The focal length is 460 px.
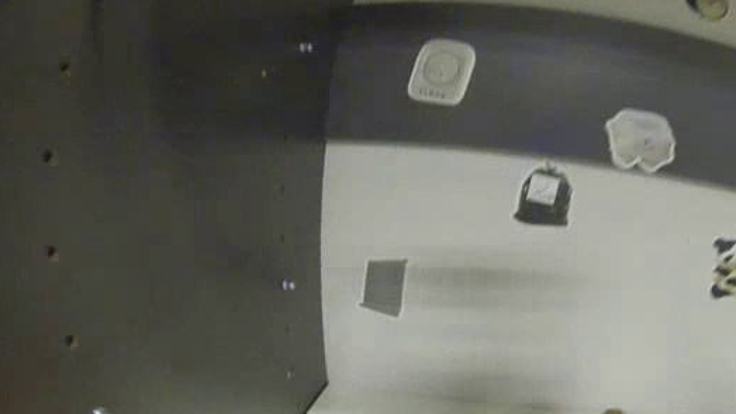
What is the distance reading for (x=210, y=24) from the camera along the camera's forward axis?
16.8 cm

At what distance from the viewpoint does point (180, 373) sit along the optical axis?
0.169 meters

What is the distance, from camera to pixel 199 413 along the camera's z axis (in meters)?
0.174

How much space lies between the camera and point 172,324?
0.168 m

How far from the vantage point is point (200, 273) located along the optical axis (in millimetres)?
189

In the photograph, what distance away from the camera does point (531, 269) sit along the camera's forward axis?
0.925ft

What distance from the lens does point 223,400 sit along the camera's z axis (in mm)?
193

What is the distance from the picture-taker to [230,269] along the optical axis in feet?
0.692

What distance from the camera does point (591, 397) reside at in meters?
0.272
